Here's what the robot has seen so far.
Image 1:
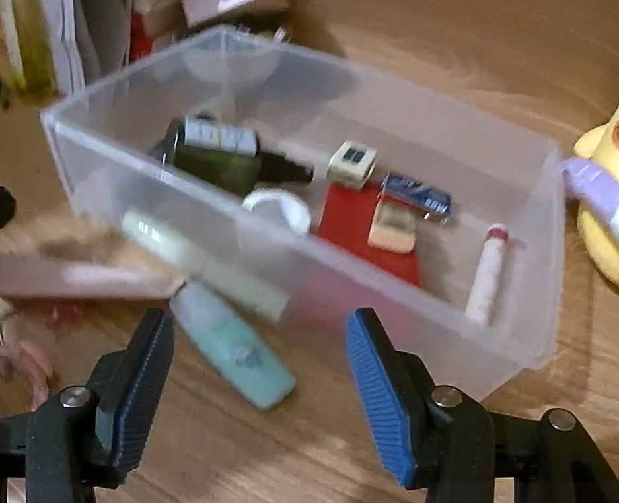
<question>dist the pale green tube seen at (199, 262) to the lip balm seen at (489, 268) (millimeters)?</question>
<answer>162</answer>
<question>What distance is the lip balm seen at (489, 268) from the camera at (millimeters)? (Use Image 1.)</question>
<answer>222</answer>
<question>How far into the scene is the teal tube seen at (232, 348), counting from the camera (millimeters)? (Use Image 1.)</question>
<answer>176</answer>
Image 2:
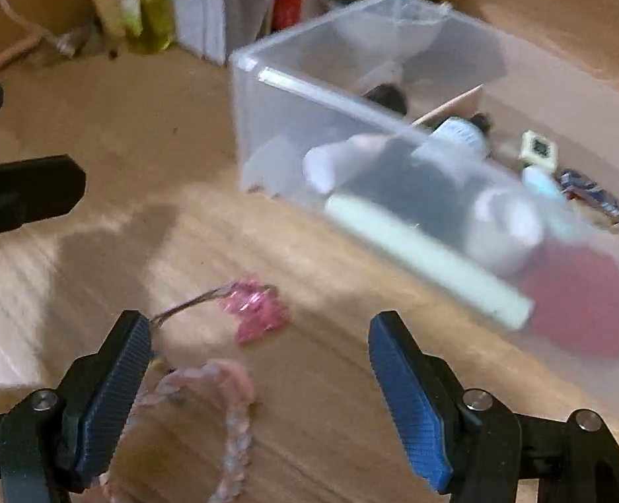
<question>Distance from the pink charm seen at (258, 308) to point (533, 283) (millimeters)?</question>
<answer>112</answer>
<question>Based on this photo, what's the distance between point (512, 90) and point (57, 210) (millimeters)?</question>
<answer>266</answer>
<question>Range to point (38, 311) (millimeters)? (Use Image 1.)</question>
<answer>185</answer>
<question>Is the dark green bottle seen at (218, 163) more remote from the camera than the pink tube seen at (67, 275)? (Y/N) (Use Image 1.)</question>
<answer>Y</answer>
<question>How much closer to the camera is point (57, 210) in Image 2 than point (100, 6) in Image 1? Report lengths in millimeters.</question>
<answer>161</answer>
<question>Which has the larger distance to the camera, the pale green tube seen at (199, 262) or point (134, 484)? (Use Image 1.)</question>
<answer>pale green tube seen at (199, 262)</answer>
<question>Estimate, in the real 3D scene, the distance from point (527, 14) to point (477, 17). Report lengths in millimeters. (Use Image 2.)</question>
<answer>49</answer>
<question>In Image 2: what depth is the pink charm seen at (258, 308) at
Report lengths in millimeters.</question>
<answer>168</answer>
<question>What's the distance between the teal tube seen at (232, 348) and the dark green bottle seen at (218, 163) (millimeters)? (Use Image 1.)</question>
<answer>101</answer>
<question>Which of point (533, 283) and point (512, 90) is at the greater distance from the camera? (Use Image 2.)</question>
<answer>point (512, 90)</answer>
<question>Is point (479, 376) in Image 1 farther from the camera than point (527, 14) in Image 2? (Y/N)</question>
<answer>N</answer>
